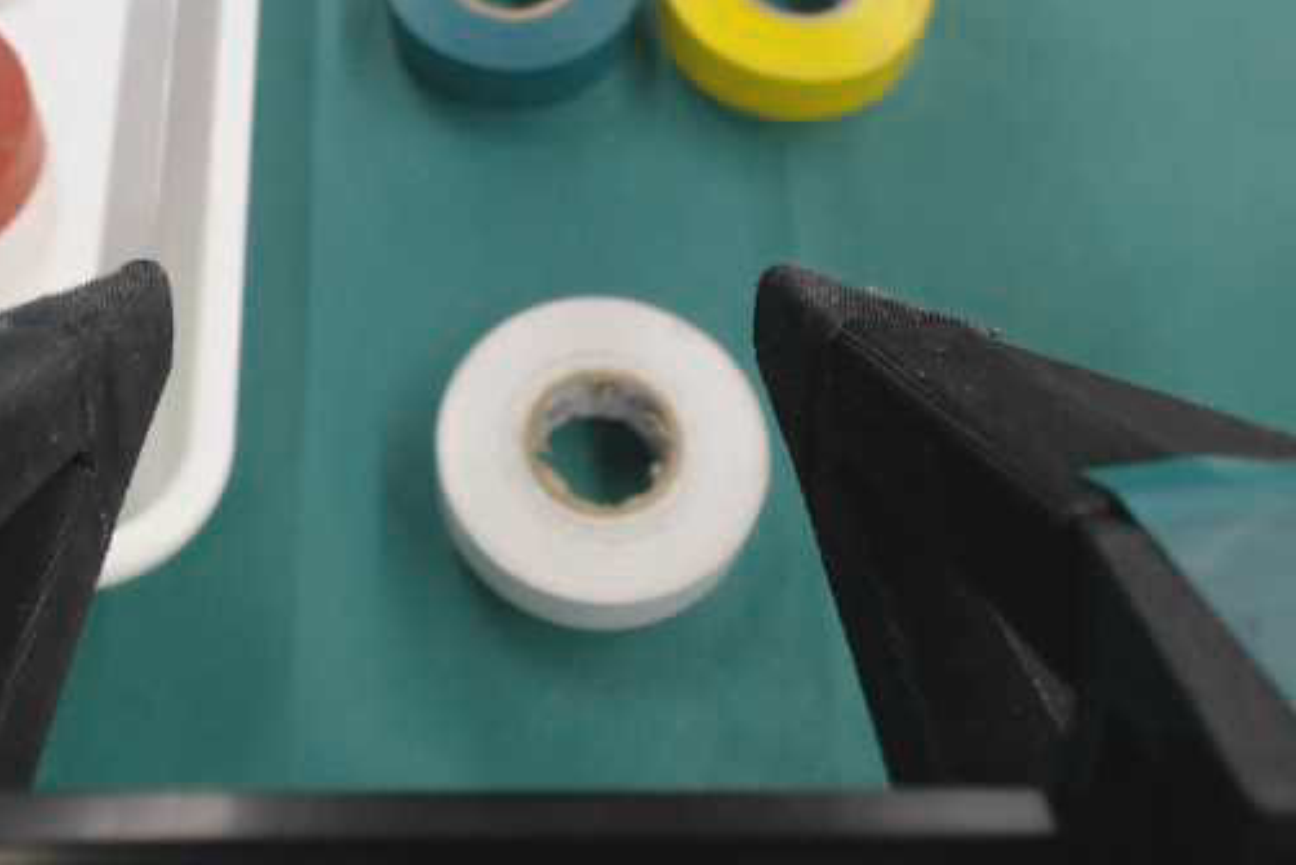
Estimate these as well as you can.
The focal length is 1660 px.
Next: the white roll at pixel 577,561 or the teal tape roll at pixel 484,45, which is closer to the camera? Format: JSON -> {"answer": "white roll"}
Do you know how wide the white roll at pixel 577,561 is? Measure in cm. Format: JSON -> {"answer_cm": 7.6}
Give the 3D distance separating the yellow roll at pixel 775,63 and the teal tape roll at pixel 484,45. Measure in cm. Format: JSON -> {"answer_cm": 7.8}
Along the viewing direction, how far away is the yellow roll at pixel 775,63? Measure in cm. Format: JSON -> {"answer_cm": 44.4}
